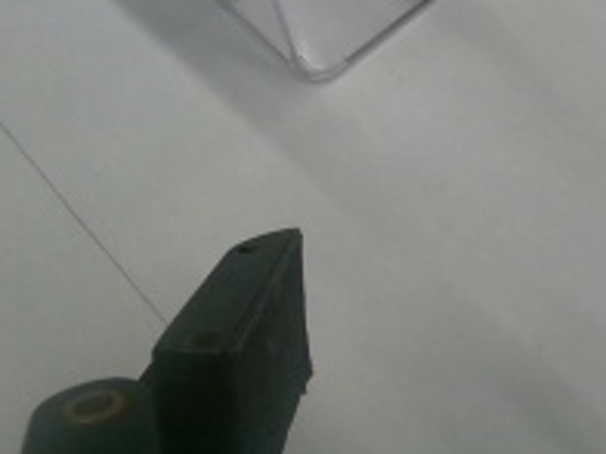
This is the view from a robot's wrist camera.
Question: I need to know: is pixel <134, 44> nearer the camera than pixel <592, 121> is? Reply YES or NO.
Answer: NO

Question: Estimate the distance from the camera to pixel <415, 199>. Give it in mm. A rough figure will do.
Answer: about 171mm

Question: Can you tell if pixel <134, 214> is more than 280mm away from the camera? Reply YES or NO.
Answer: NO

Question: In this image, is pixel <149, 196> over 300mm away from the camera? Reply YES or NO.
Answer: NO

Question: Work out how far pixel <190, 449> is from the camera's viewpoint. Give it in mm. A rough figure will do.
Answer: about 73mm

Question: Find the depth of pixel <459, 409>. Give it in mm. A rough figure will do.
Answer: about 149mm

Question: How much is the distance from pixel <149, 196> to pixel <459, 409>, in mm? A rough figure will do.
Answer: about 97mm

